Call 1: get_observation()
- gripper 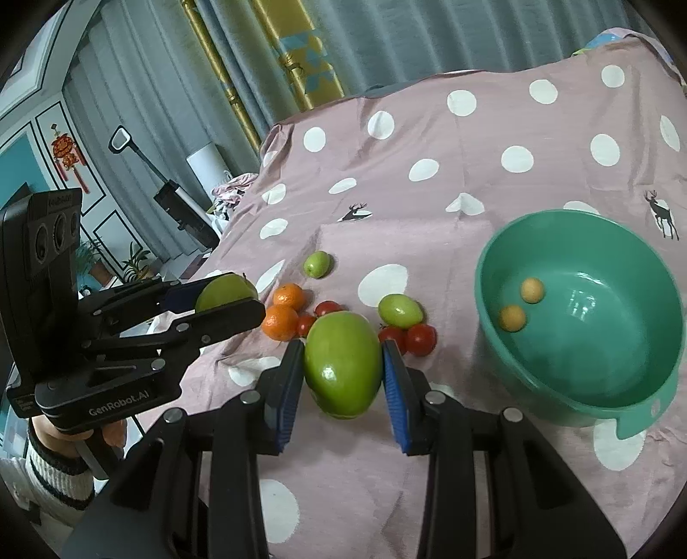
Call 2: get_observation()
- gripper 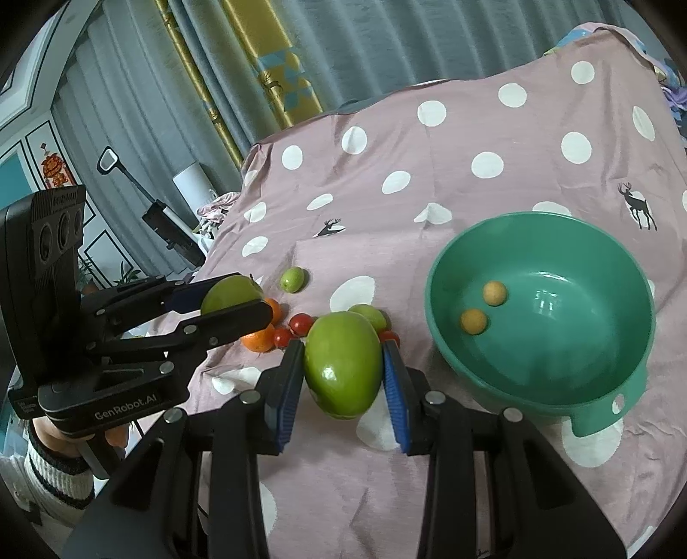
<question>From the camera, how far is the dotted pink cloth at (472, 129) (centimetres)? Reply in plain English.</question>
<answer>Approximately 44.4 cm.</answer>
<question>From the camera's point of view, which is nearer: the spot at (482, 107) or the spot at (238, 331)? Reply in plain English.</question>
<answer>The spot at (238, 331) is closer to the camera.</answer>
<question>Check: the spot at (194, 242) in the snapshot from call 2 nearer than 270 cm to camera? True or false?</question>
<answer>True</answer>
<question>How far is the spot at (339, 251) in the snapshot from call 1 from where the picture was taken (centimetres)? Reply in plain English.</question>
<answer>Looks like 40.7 cm.</answer>
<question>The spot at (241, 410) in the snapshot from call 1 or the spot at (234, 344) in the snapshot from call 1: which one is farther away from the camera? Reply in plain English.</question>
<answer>The spot at (234, 344) in the snapshot from call 1 sits farther back.</answer>
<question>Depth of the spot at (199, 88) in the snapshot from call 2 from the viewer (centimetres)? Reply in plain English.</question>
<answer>Around 84.5 cm.</answer>
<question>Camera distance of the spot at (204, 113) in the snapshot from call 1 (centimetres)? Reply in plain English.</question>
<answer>Somewhere near 101.6 cm.</answer>
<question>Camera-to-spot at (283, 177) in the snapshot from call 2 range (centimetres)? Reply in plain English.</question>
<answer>69.4 cm or so.</answer>
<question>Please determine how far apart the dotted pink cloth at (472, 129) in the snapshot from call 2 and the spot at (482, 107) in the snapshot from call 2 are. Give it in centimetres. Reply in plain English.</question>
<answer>My estimate is 6.4 cm.</answer>
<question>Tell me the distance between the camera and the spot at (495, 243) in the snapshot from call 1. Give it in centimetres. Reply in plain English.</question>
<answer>It's about 20.3 cm away.</answer>
